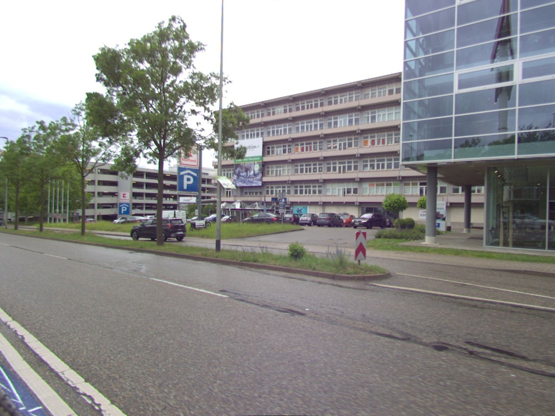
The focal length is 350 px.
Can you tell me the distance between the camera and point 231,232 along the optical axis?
26.9m

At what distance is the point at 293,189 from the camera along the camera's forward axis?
7193 centimetres

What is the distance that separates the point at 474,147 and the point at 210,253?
1339 centimetres

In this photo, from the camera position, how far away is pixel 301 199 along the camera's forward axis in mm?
69259

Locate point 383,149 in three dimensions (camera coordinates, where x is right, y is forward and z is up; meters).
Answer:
(18.27, 59.64, 9.92)

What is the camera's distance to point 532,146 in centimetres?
1531

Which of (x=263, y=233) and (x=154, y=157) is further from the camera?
(x=263, y=233)

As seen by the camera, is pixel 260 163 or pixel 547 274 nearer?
pixel 547 274

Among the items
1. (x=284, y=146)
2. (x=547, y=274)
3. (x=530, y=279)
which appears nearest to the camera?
(x=530, y=279)

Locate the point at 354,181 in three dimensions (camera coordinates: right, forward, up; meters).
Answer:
(14.20, 63.66, 4.81)

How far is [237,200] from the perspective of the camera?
79.6 metres

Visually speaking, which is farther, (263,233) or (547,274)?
(263,233)

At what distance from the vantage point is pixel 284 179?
235 feet

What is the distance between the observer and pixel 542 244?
18.5 m

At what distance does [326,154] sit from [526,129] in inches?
2050

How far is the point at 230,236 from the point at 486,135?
17290mm

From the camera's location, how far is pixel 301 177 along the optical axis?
2729 inches

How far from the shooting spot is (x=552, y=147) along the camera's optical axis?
48.9 ft

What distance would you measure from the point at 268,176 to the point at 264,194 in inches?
149

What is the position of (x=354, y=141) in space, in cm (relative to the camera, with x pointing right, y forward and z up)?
(1432, 6422, 1199)

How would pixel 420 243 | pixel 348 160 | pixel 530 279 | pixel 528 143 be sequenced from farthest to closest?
pixel 348 160
pixel 420 243
pixel 528 143
pixel 530 279

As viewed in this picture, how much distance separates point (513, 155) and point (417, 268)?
8306 mm

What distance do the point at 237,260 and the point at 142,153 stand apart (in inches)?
392
